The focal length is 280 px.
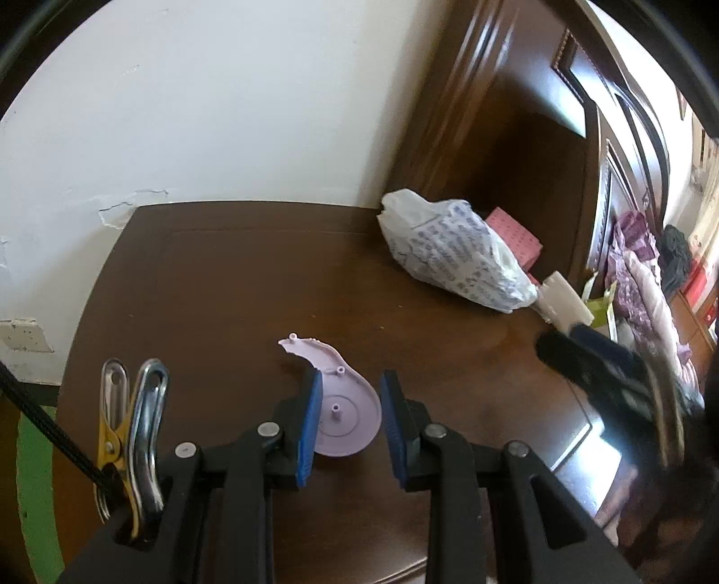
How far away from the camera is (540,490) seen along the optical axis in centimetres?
4.6

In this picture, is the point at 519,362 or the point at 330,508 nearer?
the point at 330,508

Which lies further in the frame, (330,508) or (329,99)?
(329,99)

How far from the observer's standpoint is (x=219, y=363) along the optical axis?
0.140 m

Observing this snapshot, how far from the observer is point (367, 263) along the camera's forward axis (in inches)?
9.62

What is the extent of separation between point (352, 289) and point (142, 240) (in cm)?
19.6

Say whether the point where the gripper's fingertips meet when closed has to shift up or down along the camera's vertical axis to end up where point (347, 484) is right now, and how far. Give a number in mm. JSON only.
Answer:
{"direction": "down", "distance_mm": 52}

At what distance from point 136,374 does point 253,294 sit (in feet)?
0.320

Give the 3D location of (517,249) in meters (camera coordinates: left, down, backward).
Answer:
(-0.207, -0.069, -0.290)

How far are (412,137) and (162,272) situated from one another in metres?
0.280

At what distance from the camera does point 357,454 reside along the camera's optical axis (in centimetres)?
12.5

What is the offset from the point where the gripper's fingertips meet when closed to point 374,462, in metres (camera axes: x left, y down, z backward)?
(-0.012, 0.046, 0.007)

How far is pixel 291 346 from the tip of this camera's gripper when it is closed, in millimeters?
36

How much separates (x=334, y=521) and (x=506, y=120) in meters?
0.418

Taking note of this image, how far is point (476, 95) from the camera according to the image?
0.692ft

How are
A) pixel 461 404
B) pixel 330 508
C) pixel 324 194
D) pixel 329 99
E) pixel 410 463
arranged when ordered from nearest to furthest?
pixel 410 463 < pixel 330 508 < pixel 461 404 < pixel 329 99 < pixel 324 194

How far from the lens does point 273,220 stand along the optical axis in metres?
0.258

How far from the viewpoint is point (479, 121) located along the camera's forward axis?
24.1 centimetres

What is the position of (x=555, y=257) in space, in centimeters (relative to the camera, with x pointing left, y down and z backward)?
(-25.8, -5.9, -27.0)

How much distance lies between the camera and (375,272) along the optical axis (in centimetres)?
23.8

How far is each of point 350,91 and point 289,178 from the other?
0.389 ft

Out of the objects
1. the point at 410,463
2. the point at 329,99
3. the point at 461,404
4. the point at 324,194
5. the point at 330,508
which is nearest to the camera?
the point at 410,463

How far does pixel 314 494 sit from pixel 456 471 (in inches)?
3.19

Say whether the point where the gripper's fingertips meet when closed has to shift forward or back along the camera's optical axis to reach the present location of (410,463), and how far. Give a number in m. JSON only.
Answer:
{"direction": "back", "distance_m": 0.065}

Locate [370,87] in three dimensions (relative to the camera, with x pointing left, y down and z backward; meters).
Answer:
(-0.020, -0.229, -0.221)

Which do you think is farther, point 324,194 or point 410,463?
point 324,194

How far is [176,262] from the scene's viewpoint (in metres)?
0.184
